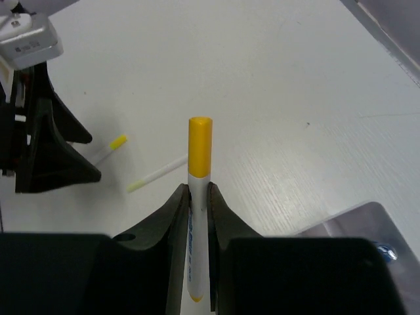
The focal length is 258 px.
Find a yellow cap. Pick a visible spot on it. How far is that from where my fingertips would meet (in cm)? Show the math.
Where the fingertips would meet: at (199, 190), depth ~ 14.9 cm
Yellow cap: at (199, 148), depth ~ 13.3 cm
Ahead = object depth - fingertip depth = 13.3 - 14.9 = -1.6 cm
Right of the fingertips ~ 0.1 cm
Down from the fingertips ~ -2.3 cm
Distance = sqrt(ahead**2 + right**2 + down**2) = sqrt((-1.6)**2 + 0.1**2 + (-2.3)**2) = 2.8 cm
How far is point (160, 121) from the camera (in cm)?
44.2
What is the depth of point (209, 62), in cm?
46.1
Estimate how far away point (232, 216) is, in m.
0.095
